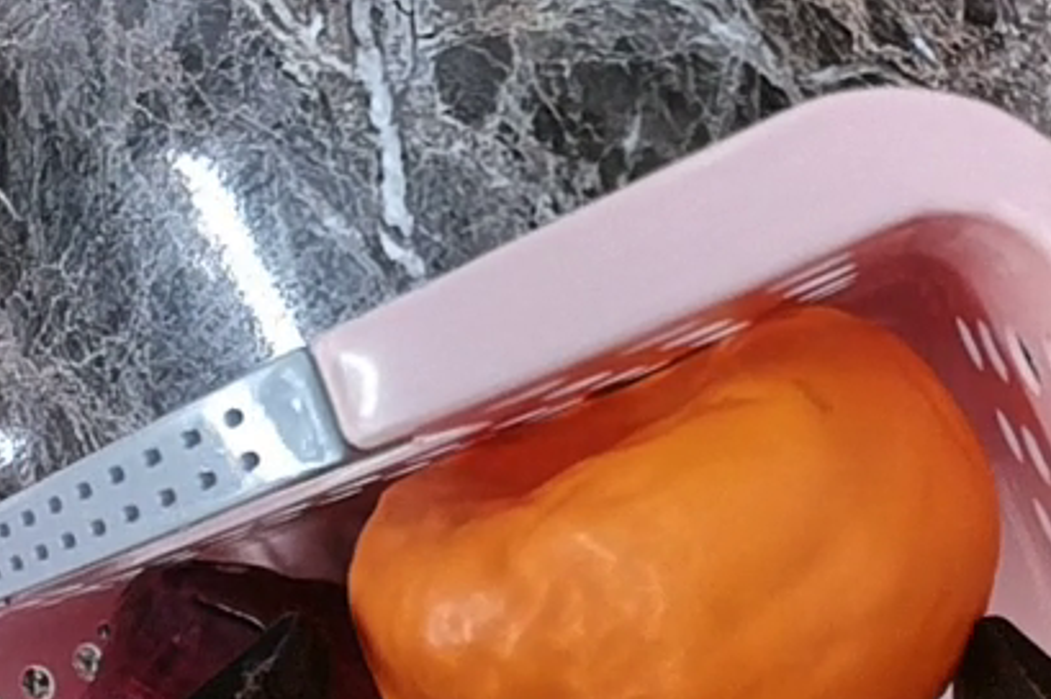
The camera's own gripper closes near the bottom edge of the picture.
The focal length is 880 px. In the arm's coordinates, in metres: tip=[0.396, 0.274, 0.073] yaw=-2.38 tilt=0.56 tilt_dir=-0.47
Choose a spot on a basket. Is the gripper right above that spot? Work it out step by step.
Basket: at (908, 209)
Going straight down, the gripper lands at: (645, 672)
Error right in the image ≈ 0.027 m
Error up in the image ≈ 0.050 m
Image right, in the arm's axes = (cos(yaw), sin(yaw)) = (cos(-2.38), sin(-2.38)) = (-0.724, -0.690)
Image up, in the arm's axes = (-sin(yaw), cos(yaw)) = (0.690, -0.724)
Move = error right * image right + error up * image up = 0.027 * (-0.724, -0.690) + 0.050 * (0.690, -0.724) = (0.015, -0.055) m
Goal = tip + move = (0.396, 0.274) + (0.015, -0.055) = (0.411, 0.219) m
Length of the move = sqrt(0.015^2 + (-0.055)^2) = 0.057 m
Lined up (within 0.02 m)? 0.057 >= 0.02, so no
